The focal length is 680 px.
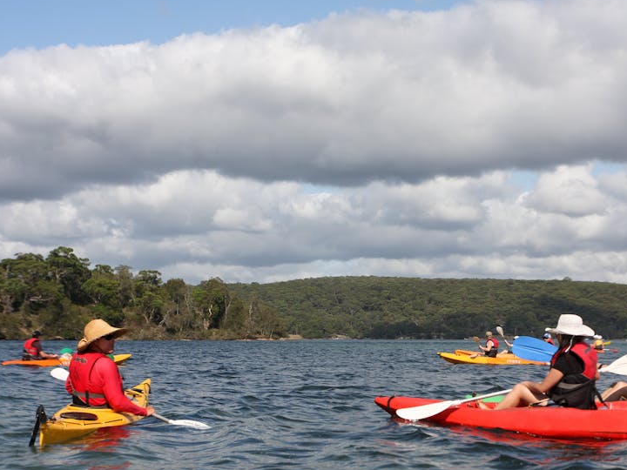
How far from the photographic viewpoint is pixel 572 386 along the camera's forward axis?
10.2m

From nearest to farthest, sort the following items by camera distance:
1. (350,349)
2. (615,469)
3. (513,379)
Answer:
(615,469), (513,379), (350,349)

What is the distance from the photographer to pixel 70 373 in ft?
32.5

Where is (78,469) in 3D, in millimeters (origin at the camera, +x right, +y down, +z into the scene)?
(-2748, 2749, 7882)

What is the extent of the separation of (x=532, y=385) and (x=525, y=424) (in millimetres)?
779

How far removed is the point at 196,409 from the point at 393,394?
534cm

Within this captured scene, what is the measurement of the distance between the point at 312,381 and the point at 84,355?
39.6ft

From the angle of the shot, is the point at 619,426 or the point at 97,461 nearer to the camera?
the point at 97,461

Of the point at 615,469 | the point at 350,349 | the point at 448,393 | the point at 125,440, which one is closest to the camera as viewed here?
the point at 615,469

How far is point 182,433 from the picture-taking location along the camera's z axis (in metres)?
10.5

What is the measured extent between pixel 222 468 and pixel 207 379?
13.1 m

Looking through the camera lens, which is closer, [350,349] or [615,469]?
[615,469]

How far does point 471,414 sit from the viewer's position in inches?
431

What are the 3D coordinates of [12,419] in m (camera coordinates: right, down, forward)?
(-5.21, 3.19, 11.65)

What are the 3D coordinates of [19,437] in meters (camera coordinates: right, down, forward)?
(-4.37, 3.01, 10.00)

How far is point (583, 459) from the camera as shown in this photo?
339 inches

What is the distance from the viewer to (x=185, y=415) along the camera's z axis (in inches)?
492

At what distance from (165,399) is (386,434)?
6.45m

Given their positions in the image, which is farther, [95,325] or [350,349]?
[350,349]

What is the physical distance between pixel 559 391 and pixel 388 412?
312 cm

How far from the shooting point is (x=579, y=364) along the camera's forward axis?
10.2m

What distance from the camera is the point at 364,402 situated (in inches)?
577

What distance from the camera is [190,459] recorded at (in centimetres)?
879
